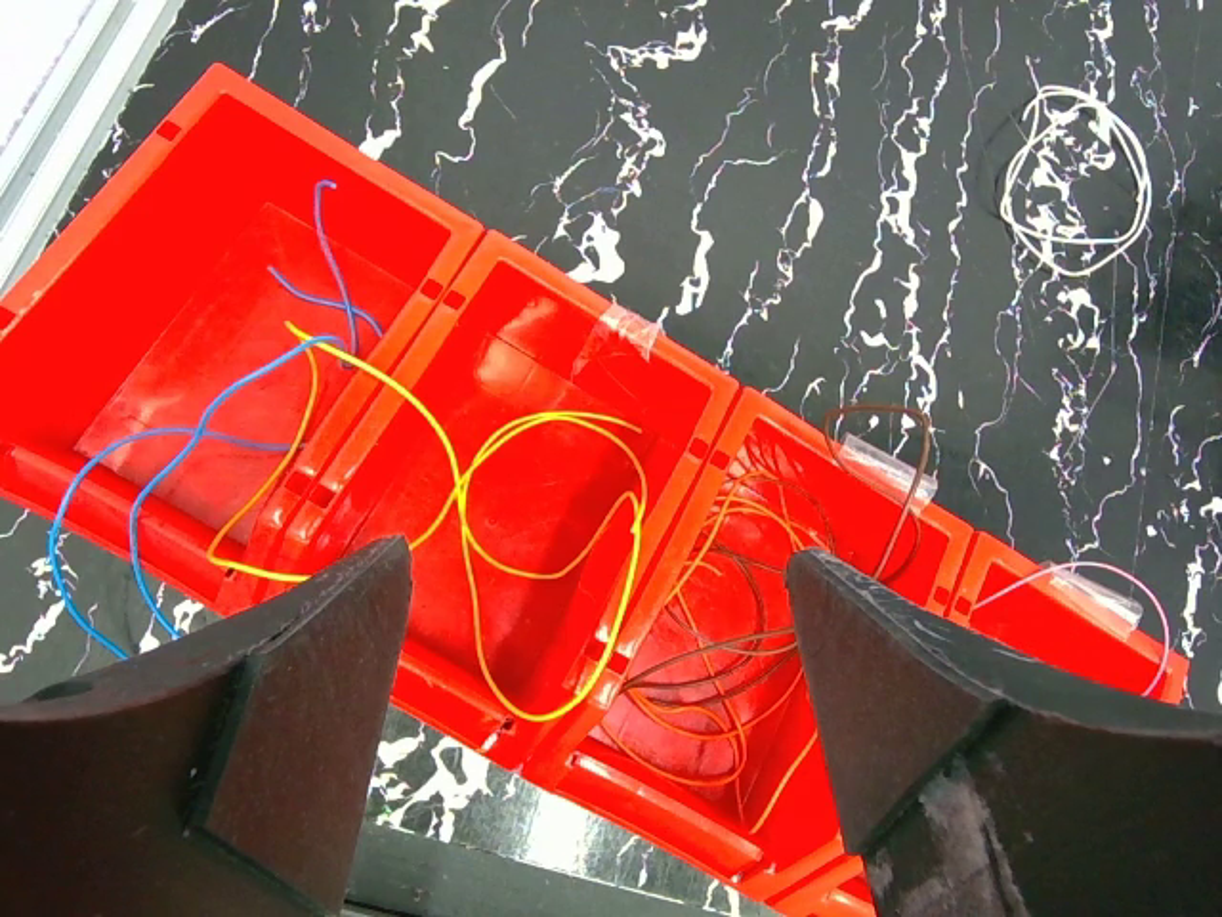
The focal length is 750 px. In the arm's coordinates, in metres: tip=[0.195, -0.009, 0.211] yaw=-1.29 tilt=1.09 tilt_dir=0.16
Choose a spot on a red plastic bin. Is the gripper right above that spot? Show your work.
Red plastic bin: at (149, 304)
Where the gripper would land: (511, 595)
Error right in the picture ≈ -0.159 m
Error up in the picture ≈ 0.118 m
Picture right, in the arm's axes = (cos(yaw), sin(yaw)) = (cos(-1.29), sin(-1.29)) = (0.277, -0.961)
Picture up, in the arm's axes = (-sin(yaw), cos(yaw)) = (0.961, 0.277)
Move = error right × picture right + error up × picture up = -0.159 × (0.277, -0.961) + 0.118 × (0.961, 0.277) = (0.069, 0.185) m
Goal = tip + move = (0.195, -0.009) + (0.069, 0.185) = (0.264, 0.176) m
Distance to move = √(0.069² + 0.185²) = 0.197 m
Lined up (within 0.02 m)? 0.197 ≥ 0.02, so no
